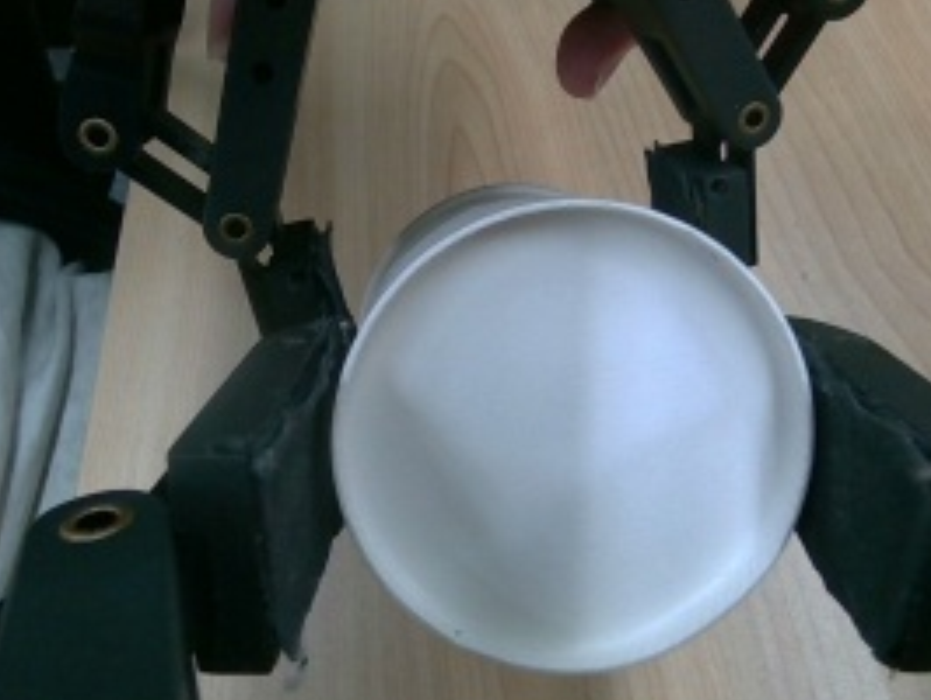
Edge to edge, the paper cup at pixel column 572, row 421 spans 2.0 in.
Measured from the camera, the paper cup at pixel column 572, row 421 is 3.3 in away.
